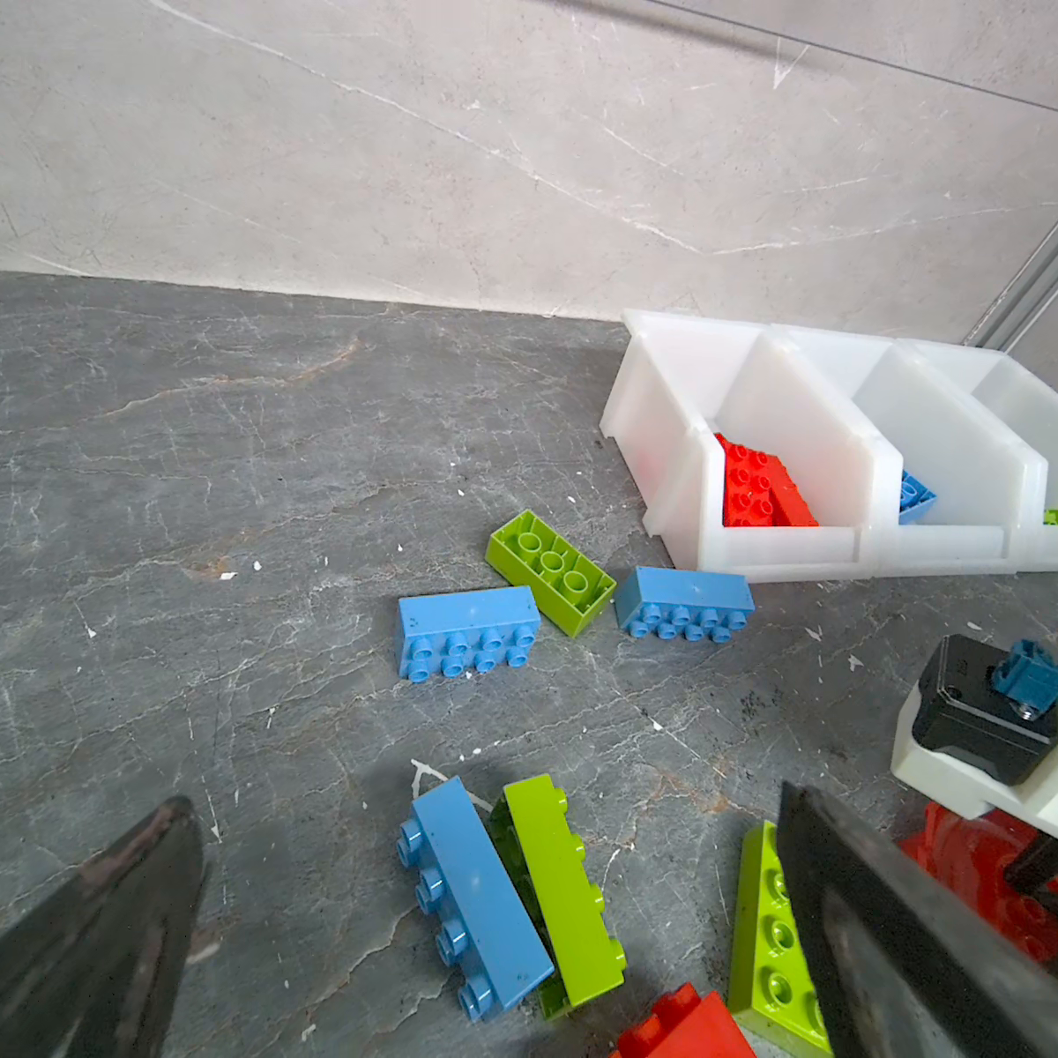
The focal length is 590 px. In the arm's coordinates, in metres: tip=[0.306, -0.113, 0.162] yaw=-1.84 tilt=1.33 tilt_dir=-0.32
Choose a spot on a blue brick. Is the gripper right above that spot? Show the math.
Blue brick: at (490, 942)
Going straight down, the gripper lands at: (410, 1043)
Offset right in the picture ~ 0.021 m
Offset up in the picture ~ 0.018 m
Picture right, in the arm's axes = (cos(yaw), sin(yaw)) = (cos(-1.84), sin(-1.84)) = (-0.266, -0.964)
Picture up, in the arm's axes = (-sin(yaw), cos(yaw)) = (0.964, -0.266)
Move = offset right * picture right + offset up * picture up = 0.021 * (-0.266, -0.964) + 0.018 * (0.964, -0.266) = (0.012, -0.025) m
Target = tip + move = (0.306, -0.113) + (0.012, -0.025) = (0.318, -0.138) m
Distance to move = sqrt(0.012**2 + (-0.025)**2) = 0.028 m
Lined up (within 0.02 m)? 0.028 >= 0.02, so no
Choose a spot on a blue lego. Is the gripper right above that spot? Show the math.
Blue lego: at (689, 604)
Going straight down, the gripper lands at: (410, 1043)
Offset right in the picture ~ 0.122 m
Offset up in the picture ~ 0.156 m
Picture right, in the arm's axes = (cos(yaw), sin(yaw)) = (cos(-1.84), sin(-1.84)) = (-0.266, -0.964)
Picture up, in the arm's axes = (-sin(yaw), cos(yaw)) = (0.964, -0.266)
Move = offset right * picture right + offset up * picture up = 0.122 * (-0.266, -0.964) + 0.156 * (0.964, -0.266) = (0.118, -0.159) m
Target = tip + move = (0.306, -0.113) + (0.118, -0.159) = (0.424, -0.272) m
Distance to move = sqrt(0.118**2 + (-0.159)**2) = 0.198 m
Lined up (within 0.02 m)? 0.198 >= 0.02, so no
